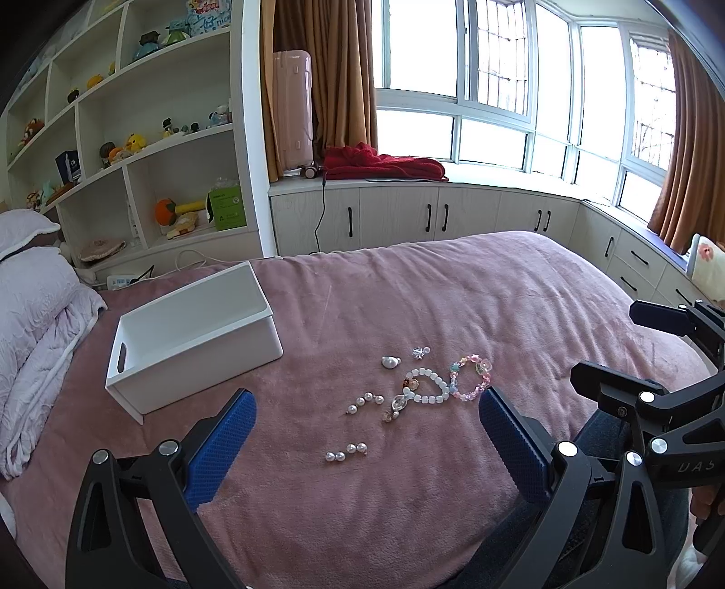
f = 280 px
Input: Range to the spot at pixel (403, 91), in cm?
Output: I'd say 125.9 cm.
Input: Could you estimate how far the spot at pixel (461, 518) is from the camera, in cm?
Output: The spot at pixel (461, 518) sits about 22.7 cm away.
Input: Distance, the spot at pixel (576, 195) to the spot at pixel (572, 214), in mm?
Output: It's about 165 mm.
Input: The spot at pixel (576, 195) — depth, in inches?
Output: 50.9 in or so.
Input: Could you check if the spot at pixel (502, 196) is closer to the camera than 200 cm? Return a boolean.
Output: True
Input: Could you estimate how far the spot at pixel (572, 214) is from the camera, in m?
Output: About 1.298 m from the camera.
